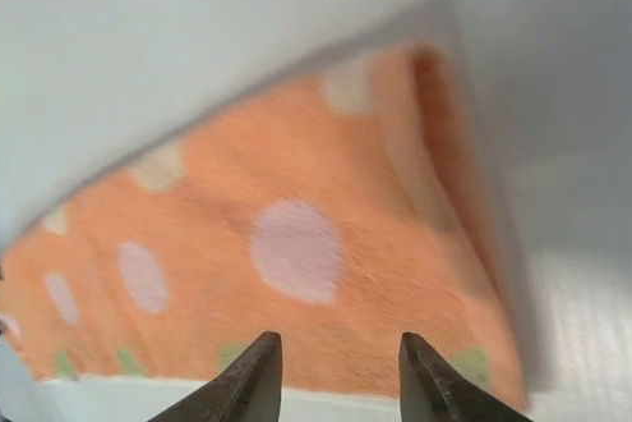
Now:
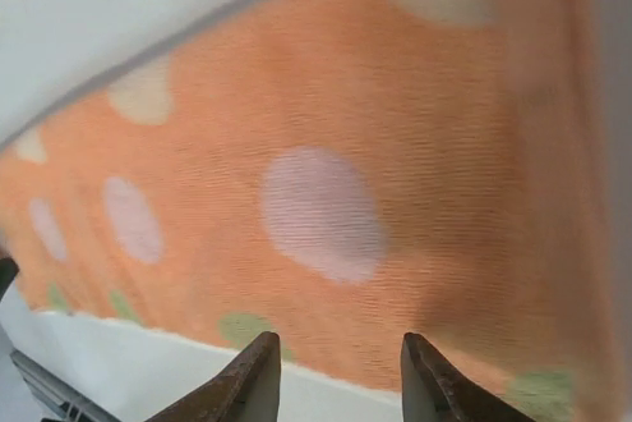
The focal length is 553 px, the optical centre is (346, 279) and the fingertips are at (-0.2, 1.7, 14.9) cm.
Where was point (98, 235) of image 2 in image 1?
[111, 295]
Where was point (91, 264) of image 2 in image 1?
[101, 323]
